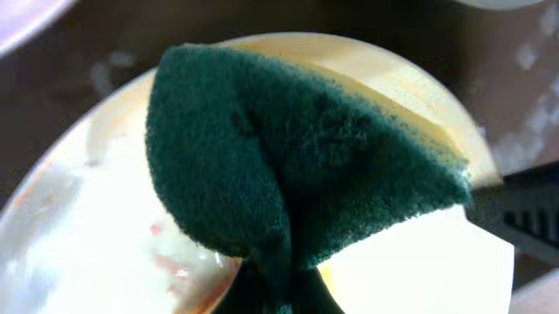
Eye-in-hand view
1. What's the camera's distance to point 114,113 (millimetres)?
About 91 mm
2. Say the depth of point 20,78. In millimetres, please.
About 81 mm
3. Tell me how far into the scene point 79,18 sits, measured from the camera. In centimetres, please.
About 8.3 cm
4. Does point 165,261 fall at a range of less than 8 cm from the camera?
Nope
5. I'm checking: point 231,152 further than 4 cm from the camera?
Yep
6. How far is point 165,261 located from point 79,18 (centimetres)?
About 8.5 cm
